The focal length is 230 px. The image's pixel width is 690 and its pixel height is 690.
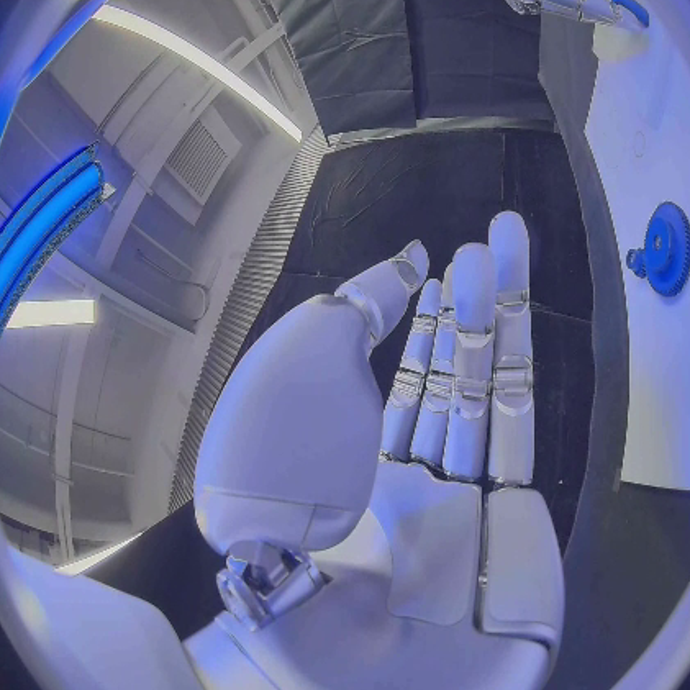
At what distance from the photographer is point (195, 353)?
160.1 cm

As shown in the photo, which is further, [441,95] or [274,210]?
[274,210]

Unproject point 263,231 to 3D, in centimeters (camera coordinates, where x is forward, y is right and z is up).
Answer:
(159.5, -64.8, 69.5)

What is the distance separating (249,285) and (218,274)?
467 mm

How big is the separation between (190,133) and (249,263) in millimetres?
1033

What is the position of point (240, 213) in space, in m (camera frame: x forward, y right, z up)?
(1.685, -0.918, 0.886)

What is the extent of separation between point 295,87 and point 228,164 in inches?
36.88

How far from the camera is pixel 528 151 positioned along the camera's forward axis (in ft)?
2.254

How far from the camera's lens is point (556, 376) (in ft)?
1.833

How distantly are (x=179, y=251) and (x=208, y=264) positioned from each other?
27.0cm

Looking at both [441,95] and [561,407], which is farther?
[441,95]

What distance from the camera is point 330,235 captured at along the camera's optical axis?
1.172 m

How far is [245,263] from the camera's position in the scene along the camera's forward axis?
5.319 feet

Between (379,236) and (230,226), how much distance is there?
4.540 ft

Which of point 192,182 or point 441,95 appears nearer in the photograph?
point 441,95

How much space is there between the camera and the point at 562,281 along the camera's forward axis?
571 millimetres

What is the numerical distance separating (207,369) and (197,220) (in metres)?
0.970

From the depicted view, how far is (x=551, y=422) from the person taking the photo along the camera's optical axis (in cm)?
53.9

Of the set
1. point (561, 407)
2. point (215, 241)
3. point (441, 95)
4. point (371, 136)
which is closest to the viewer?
point (561, 407)

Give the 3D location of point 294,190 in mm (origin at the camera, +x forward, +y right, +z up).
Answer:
(1511, -398, 923)

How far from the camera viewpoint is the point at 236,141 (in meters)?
1.541

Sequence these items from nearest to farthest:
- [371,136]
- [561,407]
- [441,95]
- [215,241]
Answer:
[561,407] < [441,95] < [371,136] < [215,241]

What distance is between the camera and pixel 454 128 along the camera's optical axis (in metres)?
0.920
